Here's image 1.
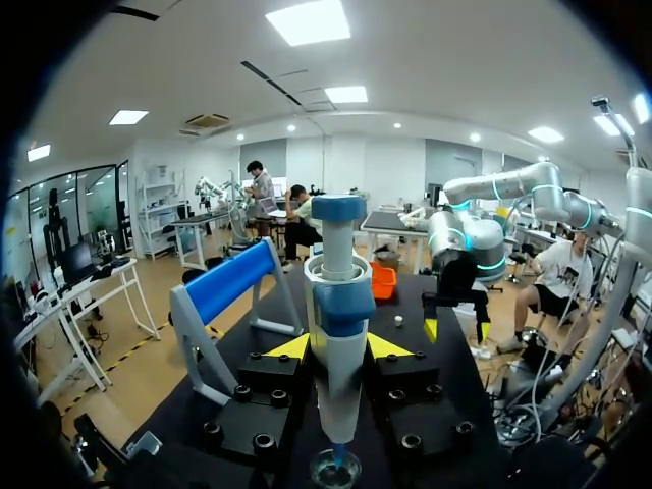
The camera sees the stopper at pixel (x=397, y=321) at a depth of 2 feet.
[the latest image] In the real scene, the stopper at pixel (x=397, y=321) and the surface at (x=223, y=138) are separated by 19 feet, point to point.
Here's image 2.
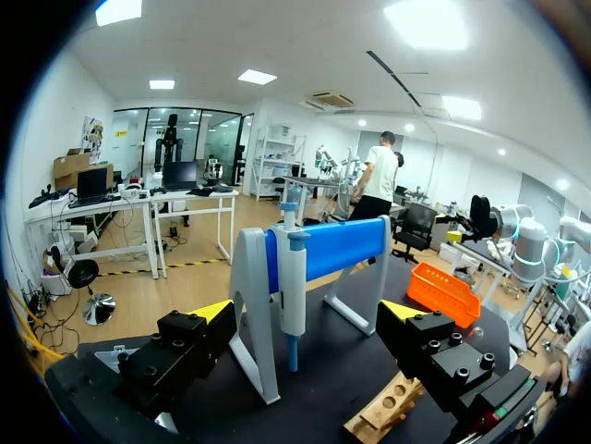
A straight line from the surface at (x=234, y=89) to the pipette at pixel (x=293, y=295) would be 16 feet long.
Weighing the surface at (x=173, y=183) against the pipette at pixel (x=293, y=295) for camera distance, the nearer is the pipette at pixel (x=293, y=295).
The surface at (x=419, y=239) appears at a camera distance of 8 feet.
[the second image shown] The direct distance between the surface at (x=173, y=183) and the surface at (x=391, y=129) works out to 18 feet.
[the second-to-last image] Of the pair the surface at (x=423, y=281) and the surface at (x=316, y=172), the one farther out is the surface at (x=316, y=172).
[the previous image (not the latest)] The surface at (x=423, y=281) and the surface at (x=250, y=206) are 10 feet apart.
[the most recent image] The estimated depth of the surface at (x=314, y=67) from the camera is 7 feet.
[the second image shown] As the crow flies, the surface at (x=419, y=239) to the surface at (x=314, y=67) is 10 feet.
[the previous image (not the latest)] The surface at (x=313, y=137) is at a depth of 17 feet.
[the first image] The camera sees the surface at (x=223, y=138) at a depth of 14 feet.
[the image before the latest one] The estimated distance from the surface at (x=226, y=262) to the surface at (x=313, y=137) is 19 feet.
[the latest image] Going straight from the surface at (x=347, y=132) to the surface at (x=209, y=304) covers 21 feet.
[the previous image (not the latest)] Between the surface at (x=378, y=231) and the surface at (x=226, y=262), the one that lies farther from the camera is the surface at (x=378, y=231).
